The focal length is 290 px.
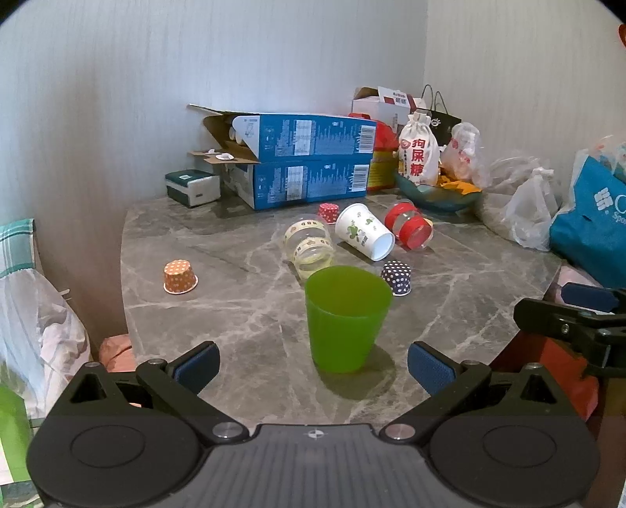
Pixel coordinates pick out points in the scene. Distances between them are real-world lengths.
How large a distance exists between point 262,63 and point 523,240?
832mm

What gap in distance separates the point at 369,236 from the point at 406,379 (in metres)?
0.23

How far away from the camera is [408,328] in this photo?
0.33m

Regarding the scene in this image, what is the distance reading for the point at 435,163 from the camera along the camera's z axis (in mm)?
649

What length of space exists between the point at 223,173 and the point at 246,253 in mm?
409

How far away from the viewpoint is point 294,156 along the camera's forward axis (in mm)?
586

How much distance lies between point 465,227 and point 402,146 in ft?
0.83

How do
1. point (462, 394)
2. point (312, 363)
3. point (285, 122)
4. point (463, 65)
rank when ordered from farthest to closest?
point (463, 65) → point (285, 122) → point (312, 363) → point (462, 394)

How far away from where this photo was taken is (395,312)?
1.161ft

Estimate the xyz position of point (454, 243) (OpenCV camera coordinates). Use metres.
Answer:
(0.287, -0.066, 0.542)

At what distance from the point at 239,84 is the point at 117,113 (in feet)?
1.12

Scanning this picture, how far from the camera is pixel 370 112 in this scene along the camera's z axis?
842 millimetres

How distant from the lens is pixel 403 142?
2.143 feet

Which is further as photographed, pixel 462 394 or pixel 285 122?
pixel 285 122

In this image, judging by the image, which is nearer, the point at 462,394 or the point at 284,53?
the point at 462,394

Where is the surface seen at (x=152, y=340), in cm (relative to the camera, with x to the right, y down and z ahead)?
(-18.0, 7.2, 28.6)

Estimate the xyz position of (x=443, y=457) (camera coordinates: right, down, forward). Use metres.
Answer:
(0.027, 0.037, 0.046)

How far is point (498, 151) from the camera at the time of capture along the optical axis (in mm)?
854

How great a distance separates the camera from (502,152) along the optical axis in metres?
0.84

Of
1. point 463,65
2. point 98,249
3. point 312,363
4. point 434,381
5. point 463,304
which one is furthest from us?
point 463,65

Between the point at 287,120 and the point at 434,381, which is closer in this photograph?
the point at 434,381

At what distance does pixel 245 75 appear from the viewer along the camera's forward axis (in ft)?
2.15

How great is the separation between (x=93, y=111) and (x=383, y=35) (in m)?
0.99
